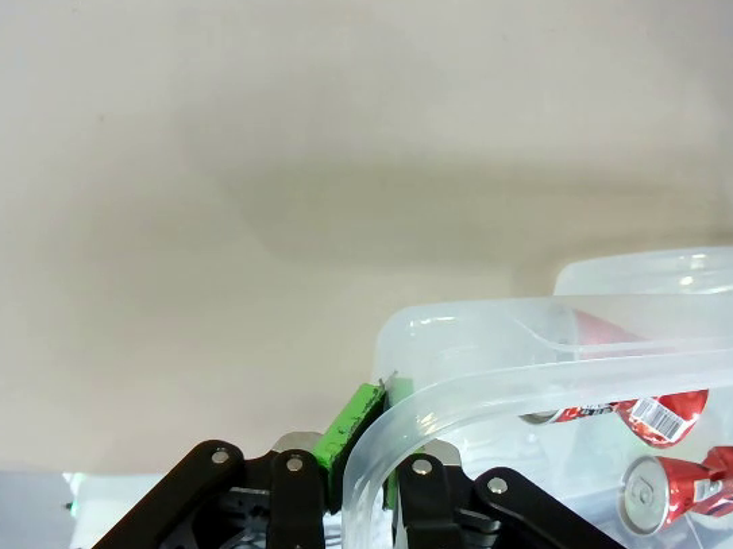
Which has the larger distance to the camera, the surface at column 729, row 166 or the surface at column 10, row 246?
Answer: the surface at column 729, row 166
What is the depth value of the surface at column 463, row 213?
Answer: 35.2 cm
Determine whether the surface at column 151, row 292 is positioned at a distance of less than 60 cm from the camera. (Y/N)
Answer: Y
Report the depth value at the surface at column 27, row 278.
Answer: 32.4 cm
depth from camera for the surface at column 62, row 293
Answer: 33.4 cm
